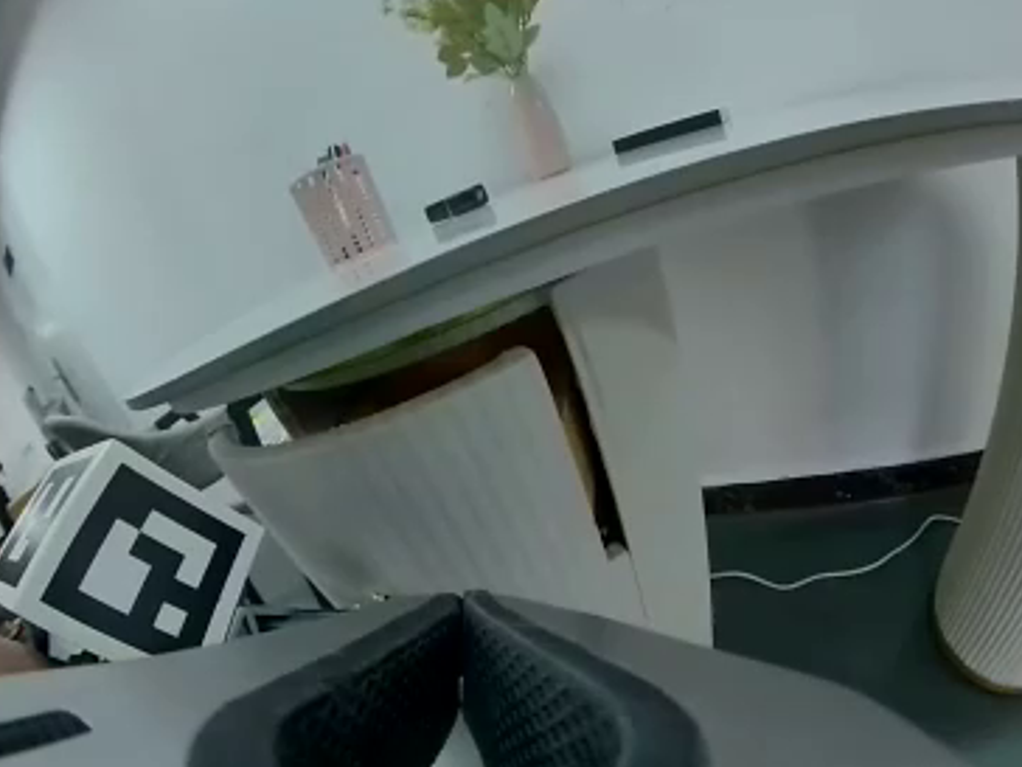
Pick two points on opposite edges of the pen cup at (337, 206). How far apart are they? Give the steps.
Actual size ≈ 8.1 cm
Edges: (308, 221), (376, 187)
Size in pixels = √((376 - 308)² + (221 - 187)²) = 76 px
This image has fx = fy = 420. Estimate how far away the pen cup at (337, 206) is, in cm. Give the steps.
Depth = focal length × actual size / size in pixels = 420 × 8.1 / 76 = 44.8 cm
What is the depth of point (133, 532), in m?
0.113
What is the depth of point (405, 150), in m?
0.745
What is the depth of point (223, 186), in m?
0.977
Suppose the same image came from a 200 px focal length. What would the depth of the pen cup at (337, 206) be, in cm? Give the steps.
Depth = focal length × actual size / size in pixels = 200 × 8.1 / 76 = 21.3 cm
